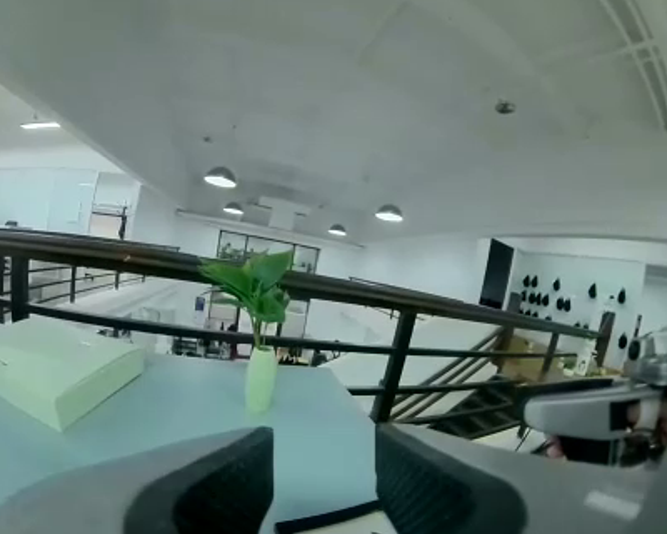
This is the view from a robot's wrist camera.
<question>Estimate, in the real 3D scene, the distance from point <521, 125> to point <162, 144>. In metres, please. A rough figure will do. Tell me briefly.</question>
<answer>Best guess: 5.3 m.</answer>
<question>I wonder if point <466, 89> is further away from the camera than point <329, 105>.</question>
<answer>nope</answer>
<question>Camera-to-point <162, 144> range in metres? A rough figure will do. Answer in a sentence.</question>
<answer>Point <162, 144> sits about 3.5 m away.</answer>
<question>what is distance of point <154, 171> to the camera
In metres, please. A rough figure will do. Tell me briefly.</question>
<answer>Approximately 3.7 m.</answer>
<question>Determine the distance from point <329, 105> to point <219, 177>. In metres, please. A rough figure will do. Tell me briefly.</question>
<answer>About 1.9 m apart.</answer>
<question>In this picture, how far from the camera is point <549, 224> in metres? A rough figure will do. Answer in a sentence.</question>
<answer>That's 3.0 m.</answer>
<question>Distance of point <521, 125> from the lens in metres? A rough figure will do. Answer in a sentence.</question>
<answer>That's 2.8 m.</answer>
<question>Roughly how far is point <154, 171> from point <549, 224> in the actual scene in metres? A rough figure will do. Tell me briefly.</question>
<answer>Straight line: 6.2 m.</answer>
